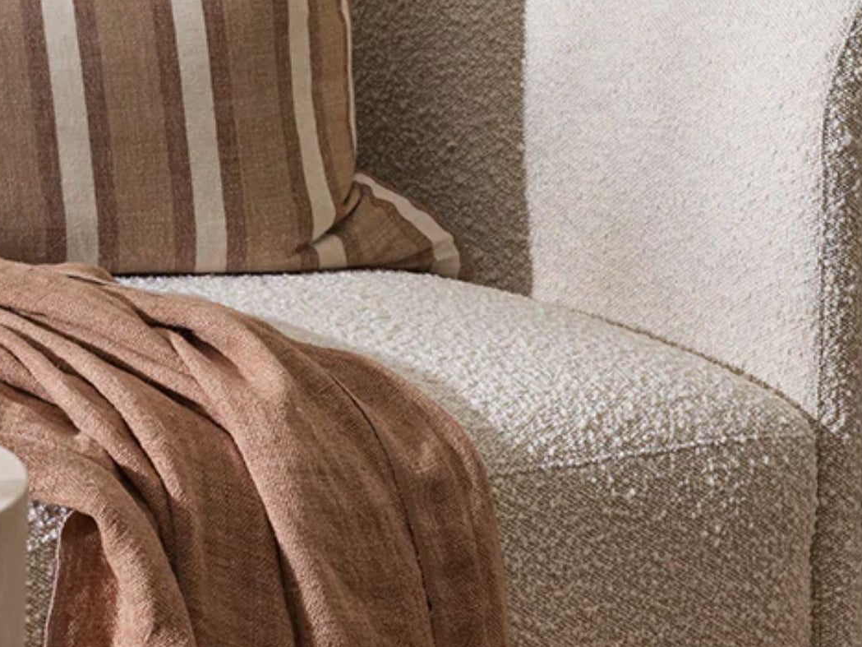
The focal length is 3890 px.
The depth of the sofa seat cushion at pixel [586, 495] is 2.66 m.
